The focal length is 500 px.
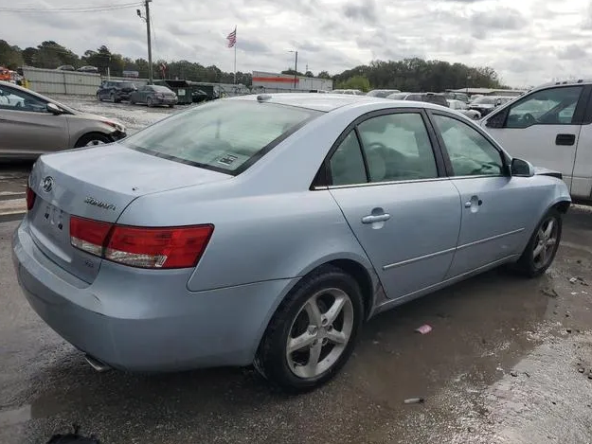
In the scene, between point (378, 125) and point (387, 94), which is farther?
point (387, 94)

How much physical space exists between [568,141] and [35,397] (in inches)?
257

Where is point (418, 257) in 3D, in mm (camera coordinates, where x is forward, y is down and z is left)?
(3106, 216, -754)

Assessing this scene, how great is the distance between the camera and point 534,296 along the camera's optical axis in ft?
14.2

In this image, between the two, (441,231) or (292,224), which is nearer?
(292,224)

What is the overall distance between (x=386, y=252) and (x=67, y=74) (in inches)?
2015

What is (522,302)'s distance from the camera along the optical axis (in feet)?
13.8

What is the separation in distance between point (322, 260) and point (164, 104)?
105 feet

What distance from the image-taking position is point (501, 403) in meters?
2.77

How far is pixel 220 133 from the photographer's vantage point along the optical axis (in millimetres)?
2902

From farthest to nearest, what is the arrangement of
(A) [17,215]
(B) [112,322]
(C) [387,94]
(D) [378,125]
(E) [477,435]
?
(C) [387,94]
(A) [17,215]
(D) [378,125]
(E) [477,435]
(B) [112,322]

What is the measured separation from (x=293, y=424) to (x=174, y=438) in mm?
566

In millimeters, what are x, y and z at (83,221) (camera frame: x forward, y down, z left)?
(2176, -4, 915)

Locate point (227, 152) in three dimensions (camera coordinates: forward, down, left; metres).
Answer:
(2.63, -0.36, 0.36)

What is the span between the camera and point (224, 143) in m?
2.76

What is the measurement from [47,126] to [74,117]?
1.39 ft

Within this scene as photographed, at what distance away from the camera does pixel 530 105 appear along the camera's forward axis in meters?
7.00

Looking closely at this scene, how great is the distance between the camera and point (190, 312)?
2120 mm

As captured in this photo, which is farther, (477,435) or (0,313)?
(0,313)

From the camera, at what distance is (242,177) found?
7.69ft

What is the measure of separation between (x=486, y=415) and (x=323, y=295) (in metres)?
1.07

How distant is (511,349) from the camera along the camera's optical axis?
3.40 meters

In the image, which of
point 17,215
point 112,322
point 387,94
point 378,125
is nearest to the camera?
point 112,322
